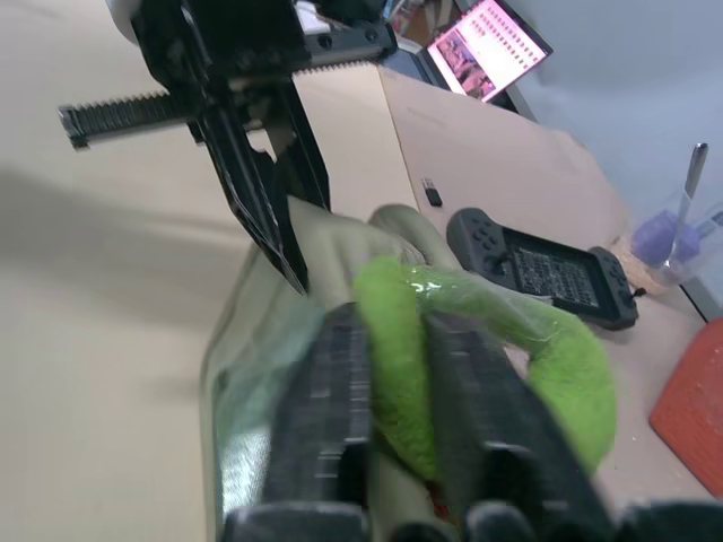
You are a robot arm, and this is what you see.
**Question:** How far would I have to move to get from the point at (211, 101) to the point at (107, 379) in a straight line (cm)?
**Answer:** approx. 16.6 centimetres

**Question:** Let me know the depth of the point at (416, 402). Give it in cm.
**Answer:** approx. 8.8 centimetres

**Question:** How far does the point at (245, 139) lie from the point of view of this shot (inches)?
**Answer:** approx. 6.0 inches

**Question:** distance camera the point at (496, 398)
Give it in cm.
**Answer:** approx. 6.8 centimetres

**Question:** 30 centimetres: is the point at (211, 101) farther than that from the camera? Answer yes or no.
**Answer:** no

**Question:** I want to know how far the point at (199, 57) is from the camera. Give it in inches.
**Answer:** approx. 5.4 inches

